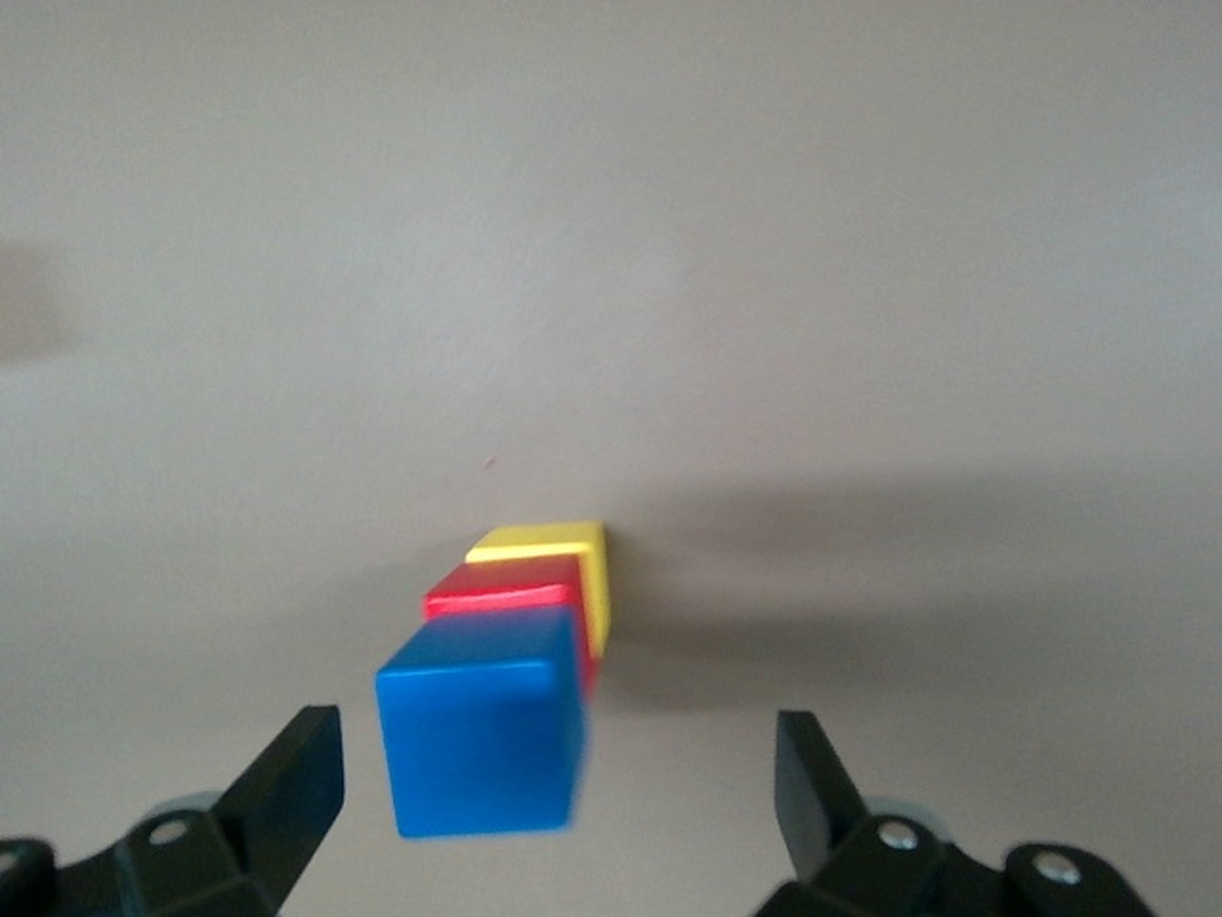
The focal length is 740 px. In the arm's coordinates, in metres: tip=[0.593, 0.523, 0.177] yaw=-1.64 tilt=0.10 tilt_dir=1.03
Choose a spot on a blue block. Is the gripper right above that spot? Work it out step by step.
Blue block: pixel (484, 723)
Where the gripper would land: (623, 564)
Offset right in the image ≈ -0.025 m
Offset up in the image ≈ -0.008 m
Image right, in the arm's axes = (cos(yaw), sin(yaw)) = (cos(-1.64), sin(-1.64)) = (-0.069, -0.998)
Image up, in the arm's axes = (-sin(yaw), cos(yaw)) = (0.998, -0.069)
Move = offset right · image right + offset up · image up = -0.025 · (-0.069, -0.998) + (-0.008) · (0.998, -0.069) = (-0.006, 0.026) m
New position = tip + move = (0.593, 0.523) + (-0.006, 0.026) = (0.587, 0.549) m
Distance to move = √((-0.006)² + 0.026²) = 0.027 m
Lined up (within 0.02 m)? 0.027 ≥ 0.02, so no
